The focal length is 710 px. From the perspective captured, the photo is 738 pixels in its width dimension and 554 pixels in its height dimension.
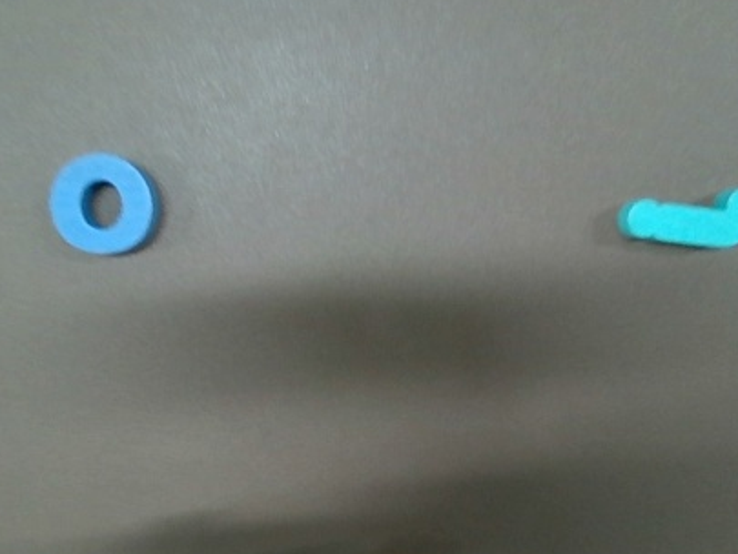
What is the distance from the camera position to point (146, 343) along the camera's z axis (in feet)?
0.60

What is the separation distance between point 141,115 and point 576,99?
0.11 m

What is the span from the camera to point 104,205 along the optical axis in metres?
0.18

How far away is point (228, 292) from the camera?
18.3 centimetres

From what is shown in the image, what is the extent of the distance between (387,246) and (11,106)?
10.1 cm

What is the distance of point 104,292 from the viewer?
0.597 feet

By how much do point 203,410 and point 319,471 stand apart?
0.04 metres

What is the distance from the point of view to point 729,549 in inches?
7.52

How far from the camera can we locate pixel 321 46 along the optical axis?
0.18 metres

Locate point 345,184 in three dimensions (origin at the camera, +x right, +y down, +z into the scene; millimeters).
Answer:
(-6, -23, 182)

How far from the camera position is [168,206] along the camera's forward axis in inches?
7.13

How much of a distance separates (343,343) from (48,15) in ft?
0.36

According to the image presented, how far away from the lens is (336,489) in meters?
0.19

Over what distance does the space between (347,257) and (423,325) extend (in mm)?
27

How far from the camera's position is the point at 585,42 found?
18.1 centimetres

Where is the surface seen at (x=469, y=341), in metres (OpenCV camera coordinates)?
(0.026, 0.017, 0.185)

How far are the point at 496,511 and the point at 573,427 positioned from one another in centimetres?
3.1

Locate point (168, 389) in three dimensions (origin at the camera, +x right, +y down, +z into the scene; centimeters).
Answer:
(-5.3, 3.0, 18.4)
